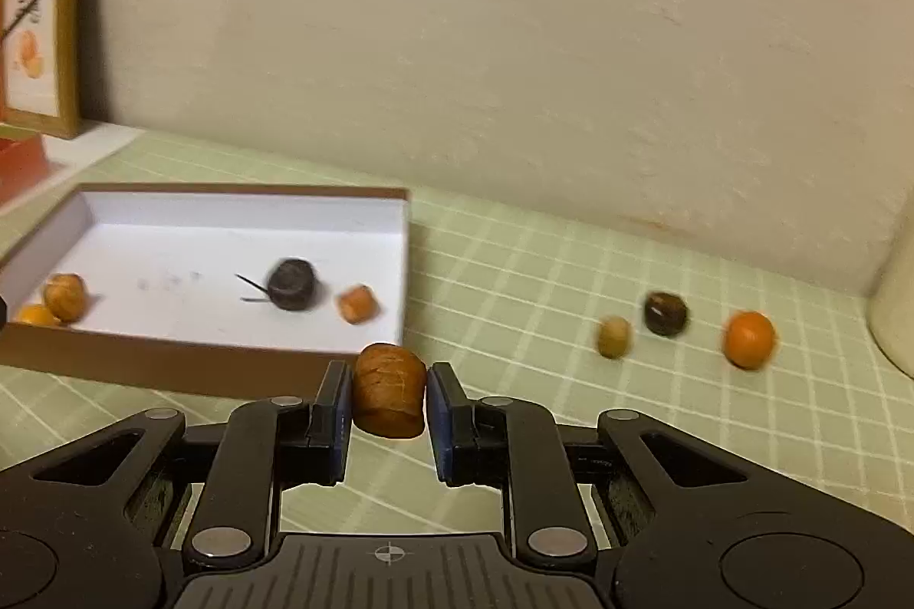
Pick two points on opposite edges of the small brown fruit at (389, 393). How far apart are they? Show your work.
Real span ≈ 2.3 cm
Endpoints: (389, 344), (389, 439)
Span in the image = 439 - 344 = 95 px
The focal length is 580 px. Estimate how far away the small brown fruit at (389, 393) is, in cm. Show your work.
Depth = focal length × real span / span in the image = 580 × 2.3 / 95 = 14.0 cm
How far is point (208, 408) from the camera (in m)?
0.34
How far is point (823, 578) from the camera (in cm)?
4.1
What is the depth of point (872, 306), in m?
0.39
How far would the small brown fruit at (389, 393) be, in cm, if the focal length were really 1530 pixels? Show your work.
Depth = focal length × real span / span in the image = 1530 × 2.3 / 95 = 37.0 cm
